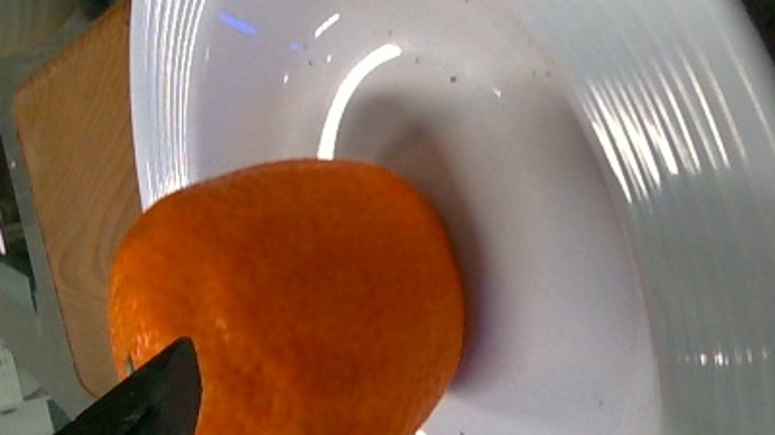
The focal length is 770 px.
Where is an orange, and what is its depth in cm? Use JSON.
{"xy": [306, 273], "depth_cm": 13.8}
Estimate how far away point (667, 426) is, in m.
0.094
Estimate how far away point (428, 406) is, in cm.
15.5
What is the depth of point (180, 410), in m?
0.095
